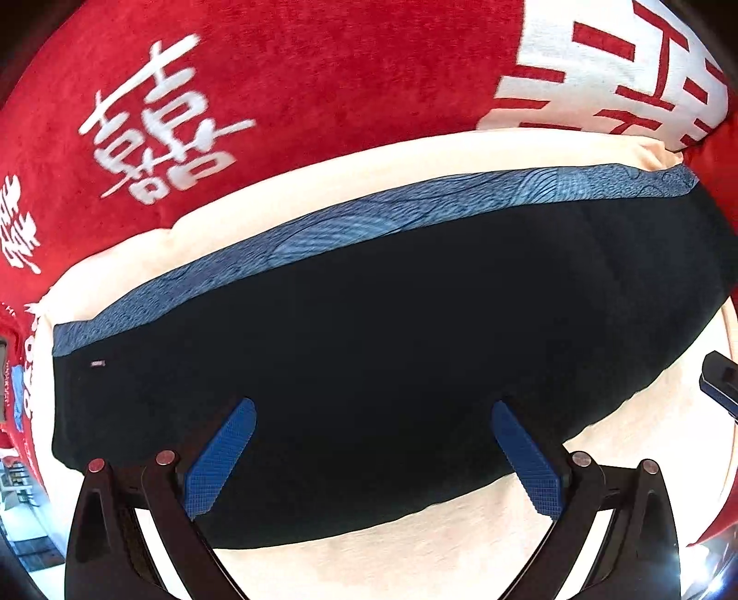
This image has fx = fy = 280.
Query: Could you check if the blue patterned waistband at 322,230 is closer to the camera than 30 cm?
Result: Yep
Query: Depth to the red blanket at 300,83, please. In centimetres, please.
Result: 12.0 cm
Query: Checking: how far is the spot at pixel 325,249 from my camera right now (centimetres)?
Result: 18.3 cm
